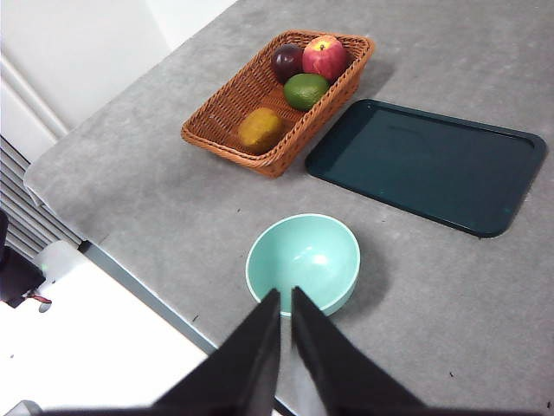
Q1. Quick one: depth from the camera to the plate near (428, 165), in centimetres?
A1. about 49.6 cm

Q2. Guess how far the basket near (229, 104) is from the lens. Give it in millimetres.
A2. about 641 mm

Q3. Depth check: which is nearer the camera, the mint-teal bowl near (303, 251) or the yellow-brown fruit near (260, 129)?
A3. the mint-teal bowl

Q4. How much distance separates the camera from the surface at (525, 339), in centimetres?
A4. about 35.0 cm

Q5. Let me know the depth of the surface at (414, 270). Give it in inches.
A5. about 16.5 in

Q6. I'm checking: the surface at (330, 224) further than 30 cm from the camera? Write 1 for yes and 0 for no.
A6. 1

